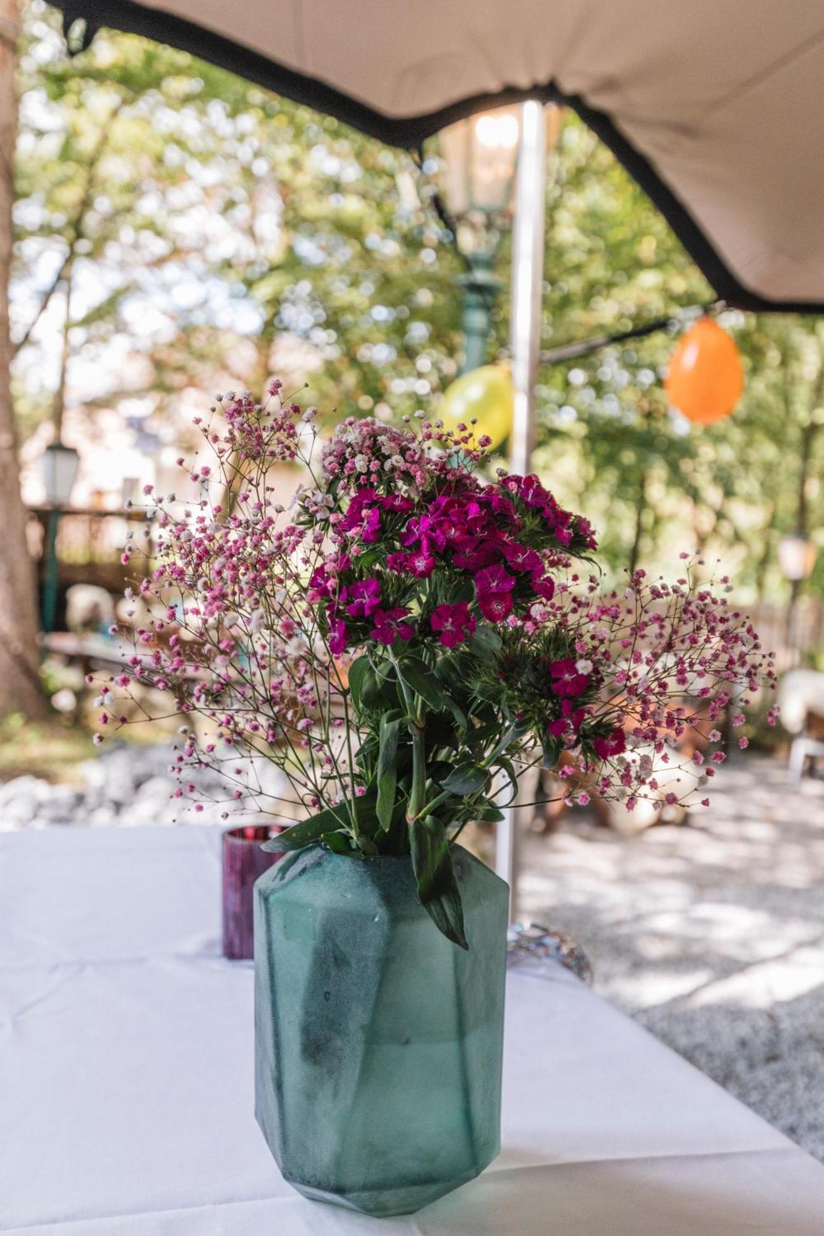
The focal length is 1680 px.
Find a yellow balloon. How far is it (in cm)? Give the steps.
Location: (481, 403)
Edge pixels: (438, 415), (513, 393)
Size in the image = sqrt((513 - 438)^2 + (415 - 393)^2) = 78 px
True size: about 18.1 cm
Distance = focal length * true size / size in the image = 1680 * 18.1 / 78 = 389.8 cm
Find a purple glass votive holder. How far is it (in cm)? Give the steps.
Location: (242, 884)
Edge pixels: (233, 960), (251, 824)
Size in the image = sqrt((251 - 233)^2 + (960 - 824)^2) = 137 px
True size: about 13.7 cm
Distance = focal length * true size / size in the image = 1680 * 13.7 / 137 = 168.0 cm
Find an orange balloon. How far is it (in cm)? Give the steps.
Location: (705, 373)
Edge pixels: (703, 424), (708, 317)
Size in the image = sqrt((708 - 703)^2 + (424 - 317)^2) = 107 px
True size: about 22.6 cm
Distance = focal length * true size / size in the image = 1680 * 22.6 / 107 = 354.8 cm
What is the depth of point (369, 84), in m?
2.108
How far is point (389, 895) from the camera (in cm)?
129.9
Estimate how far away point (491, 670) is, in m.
1.264
